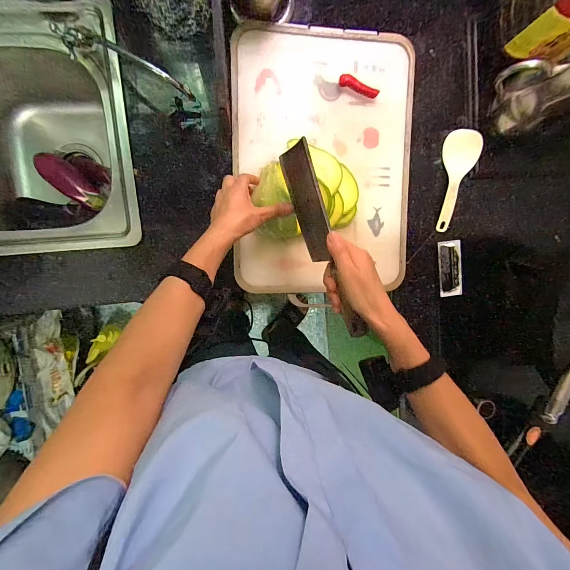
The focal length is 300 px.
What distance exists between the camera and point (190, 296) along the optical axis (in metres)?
0.33

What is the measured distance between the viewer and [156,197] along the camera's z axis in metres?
0.51

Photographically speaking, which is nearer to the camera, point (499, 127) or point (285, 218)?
point (285, 218)

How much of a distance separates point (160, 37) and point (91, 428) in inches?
22.78

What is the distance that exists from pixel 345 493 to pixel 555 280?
666 millimetres

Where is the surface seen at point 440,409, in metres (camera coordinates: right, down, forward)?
(0.173, 0.139, 0.330)

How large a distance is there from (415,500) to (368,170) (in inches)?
19.56

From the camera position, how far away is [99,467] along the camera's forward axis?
0.19 meters

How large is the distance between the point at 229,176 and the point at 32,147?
0.48m

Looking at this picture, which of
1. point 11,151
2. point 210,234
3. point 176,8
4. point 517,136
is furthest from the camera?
point 11,151

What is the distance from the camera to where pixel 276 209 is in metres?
0.45

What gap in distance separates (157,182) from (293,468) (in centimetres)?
49.4

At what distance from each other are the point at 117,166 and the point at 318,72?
1.236 ft

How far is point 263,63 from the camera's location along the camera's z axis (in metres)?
0.49

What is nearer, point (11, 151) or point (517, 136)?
point (517, 136)

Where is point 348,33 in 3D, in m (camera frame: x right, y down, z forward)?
(0.109, -0.427, 0.502)

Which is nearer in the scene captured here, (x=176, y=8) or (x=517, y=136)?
(x=176, y=8)

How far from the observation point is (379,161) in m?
0.54

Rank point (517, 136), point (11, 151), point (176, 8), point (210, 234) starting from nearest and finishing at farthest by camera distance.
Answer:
point (210, 234)
point (176, 8)
point (517, 136)
point (11, 151)

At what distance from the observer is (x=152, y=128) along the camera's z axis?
1.640ft

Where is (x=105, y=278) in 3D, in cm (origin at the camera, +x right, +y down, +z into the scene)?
(-30.9, -1.2, 51.1)

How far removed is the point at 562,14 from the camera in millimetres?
414

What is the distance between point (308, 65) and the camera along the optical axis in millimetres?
499
